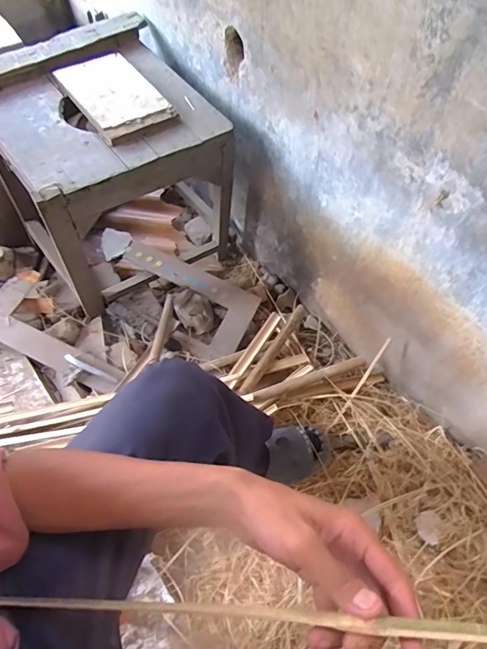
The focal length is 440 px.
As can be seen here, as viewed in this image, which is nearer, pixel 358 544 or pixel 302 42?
pixel 358 544

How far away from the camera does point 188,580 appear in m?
0.82

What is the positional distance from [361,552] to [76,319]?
3.114 ft

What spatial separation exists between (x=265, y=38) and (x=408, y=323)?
0.60 metres

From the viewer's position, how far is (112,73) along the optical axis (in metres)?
0.94

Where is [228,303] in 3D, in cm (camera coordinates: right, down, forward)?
(-3.7, -5.3, 111.8)

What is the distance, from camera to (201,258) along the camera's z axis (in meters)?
1.23

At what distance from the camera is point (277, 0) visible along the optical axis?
2.343 feet

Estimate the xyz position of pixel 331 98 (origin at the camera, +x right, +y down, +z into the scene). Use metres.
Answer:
(0.149, -0.380, 0.731)

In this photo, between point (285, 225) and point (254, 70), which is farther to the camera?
point (285, 225)

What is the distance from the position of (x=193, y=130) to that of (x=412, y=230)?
47.6cm

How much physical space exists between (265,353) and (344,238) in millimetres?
329

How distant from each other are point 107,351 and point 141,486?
73.4 centimetres

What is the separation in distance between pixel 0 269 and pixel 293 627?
107.7 cm

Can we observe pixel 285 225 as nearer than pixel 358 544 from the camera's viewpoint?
No

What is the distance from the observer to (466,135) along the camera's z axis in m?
0.58

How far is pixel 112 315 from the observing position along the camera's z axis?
1.09 meters

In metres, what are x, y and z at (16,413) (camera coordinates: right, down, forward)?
(-0.485, 0.189, 0.945)

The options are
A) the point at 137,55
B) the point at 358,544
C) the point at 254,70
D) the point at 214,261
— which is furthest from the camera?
the point at 214,261

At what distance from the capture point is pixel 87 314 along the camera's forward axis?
1.08 m

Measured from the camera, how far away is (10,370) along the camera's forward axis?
1033 mm

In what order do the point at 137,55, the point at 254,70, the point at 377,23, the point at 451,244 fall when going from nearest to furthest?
the point at 377,23 < the point at 451,244 < the point at 254,70 < the point at 137,55

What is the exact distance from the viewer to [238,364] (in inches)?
39.93
